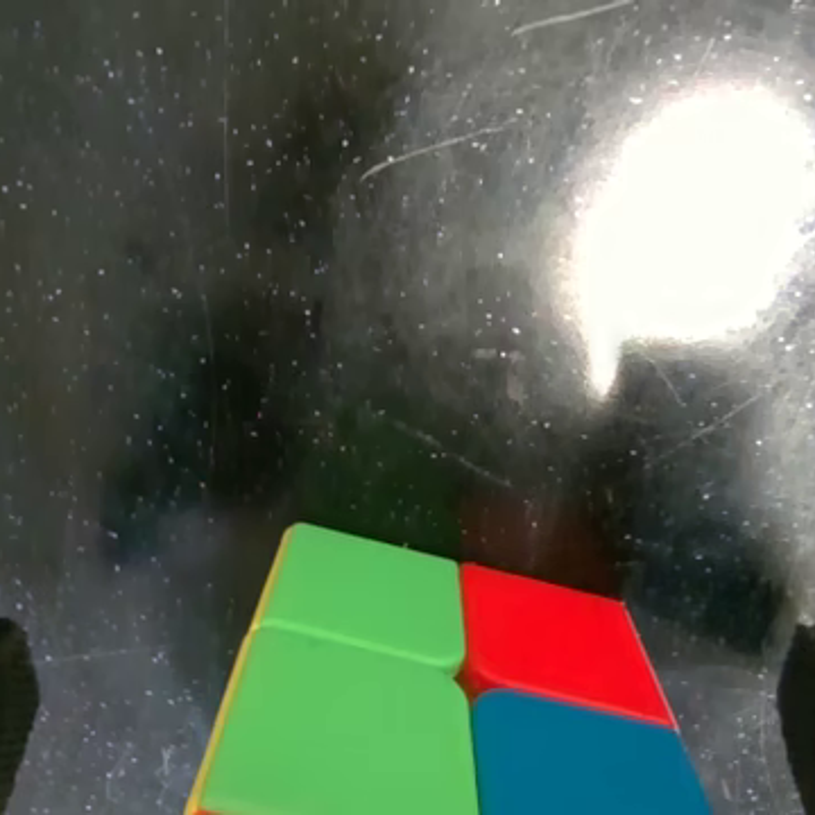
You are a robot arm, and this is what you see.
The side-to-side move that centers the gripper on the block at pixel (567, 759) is 2.1 cm to the right.
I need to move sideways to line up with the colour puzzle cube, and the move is 0.9 cm to the right.
